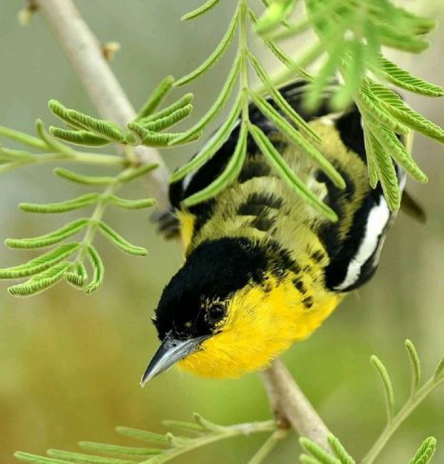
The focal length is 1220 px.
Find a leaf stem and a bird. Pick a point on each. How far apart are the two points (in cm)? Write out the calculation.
Leaf stem: pixel (101, 212), depth ≈ 21.0 cm
Bird: pixel (267, 248), depth ≈ 25.0 cm
Gap in the image plane ≈ 3.1 cm
Depth gap = 25.0 - 21.0 = 4.0 cm
Straight-line distance = sqrt(gap in the image plane^2 + depth gap^2) = sqrt(3.1^2 + 4.0^2) = 5.1 cm
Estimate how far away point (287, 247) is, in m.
0.254
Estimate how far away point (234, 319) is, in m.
0.243
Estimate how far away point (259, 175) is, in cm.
26.0
